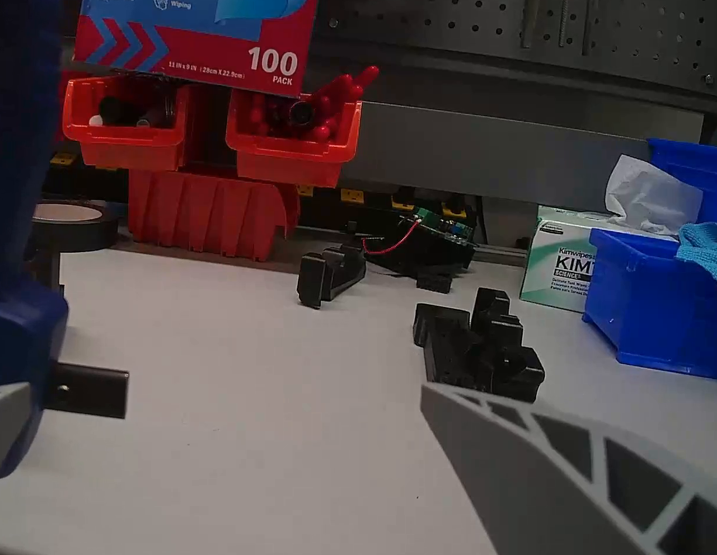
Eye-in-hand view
Would you say point (247, 81) or point (651, 152) is farther from the camera? Use a full sentence.
Between point (651, 152) and point (247, 81), the one that lies farther from the camera is point (651, 152).
Need to know the nearer one: point (344, 234) or point (254, 231). Use a full sentence.
In the depth comparison of point (344, 234) and point (254, 231), the closer one is point (254, 231).
distance camera point (68, 233)
Use a full sentence.
Seen from the camera, point (68, 233) lies at a depth of 44.6 centimeters.
Find out if point (126, 11) is farther than 22 centimeters from the camera
(yes/no)
yes
How far away does point (157, 88) sit from the point where this was shot? Use a full sentence.
Along the camera's viewing axis, point (157, 88) is 47.4 centimeters out.
How far are point (344, 234) and point (254, 231) from each other? Use a full sentence.
In the real scene, point (344, 234) and point (254, 231) are separated by 17.5 centimeters, point to point.
